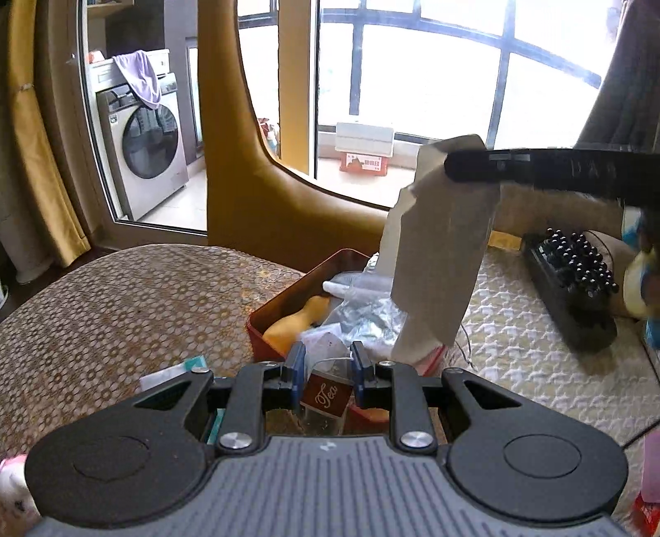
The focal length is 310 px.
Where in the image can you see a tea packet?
[328,399]

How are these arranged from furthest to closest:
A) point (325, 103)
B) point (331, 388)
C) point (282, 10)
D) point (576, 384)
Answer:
point (325, 103), point (282, 10), point (576, 384), point (331, 388)

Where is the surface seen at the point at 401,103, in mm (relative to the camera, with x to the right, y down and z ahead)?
(565, -1302, 2047)

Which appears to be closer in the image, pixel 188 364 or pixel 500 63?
pixel 188 364

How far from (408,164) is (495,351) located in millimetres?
2080

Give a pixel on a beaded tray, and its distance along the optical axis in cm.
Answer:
(573, 281), 41.9 cm

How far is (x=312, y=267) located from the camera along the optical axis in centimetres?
75.8

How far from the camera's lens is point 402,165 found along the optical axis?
2.231 metres

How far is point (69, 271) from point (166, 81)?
1.261 metres

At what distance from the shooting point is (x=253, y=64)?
6.793 ft

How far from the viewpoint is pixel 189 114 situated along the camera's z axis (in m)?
1.862

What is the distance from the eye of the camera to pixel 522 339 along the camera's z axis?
43.2 centimetres

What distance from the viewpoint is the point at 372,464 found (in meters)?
0.052

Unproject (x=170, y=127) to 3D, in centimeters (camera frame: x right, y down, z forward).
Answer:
(-101.2, -95.1, 165.3)

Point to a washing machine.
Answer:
[144, 149]

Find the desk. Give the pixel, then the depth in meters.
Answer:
[103, 298], 0.415 meters

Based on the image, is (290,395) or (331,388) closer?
(290,395)

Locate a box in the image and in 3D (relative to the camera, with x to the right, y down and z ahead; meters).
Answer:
(289,298), at (-0.045, 0.028, 0.364)

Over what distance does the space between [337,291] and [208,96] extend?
22.81 inches

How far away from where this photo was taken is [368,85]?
201.2 centimetres

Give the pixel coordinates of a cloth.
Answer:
(441,248)

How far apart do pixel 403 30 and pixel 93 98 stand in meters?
2.021

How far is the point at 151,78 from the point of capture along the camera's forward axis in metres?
1.303
